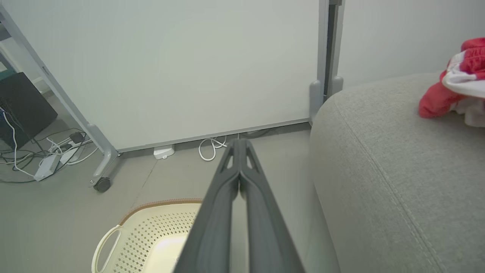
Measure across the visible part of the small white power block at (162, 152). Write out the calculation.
Actual size ≈ 9.9 cm
Endpoints: (153, 154), (174, 150)
Size in the image = √((174 - 153)² + (154 - 150)²) = 21 px
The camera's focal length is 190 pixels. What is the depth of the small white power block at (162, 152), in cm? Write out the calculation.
Depth = focal length × actual size / size in the image = 190 × 9.9 / 21 = 89.6 cm
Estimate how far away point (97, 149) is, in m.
1.081
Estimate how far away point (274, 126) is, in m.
0.805
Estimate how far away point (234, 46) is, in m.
0.604
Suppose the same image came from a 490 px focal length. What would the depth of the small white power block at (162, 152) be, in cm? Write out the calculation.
Depth = focal length × actual size / size in the image = 490 × 9.9 / 21 = 231.0 cm
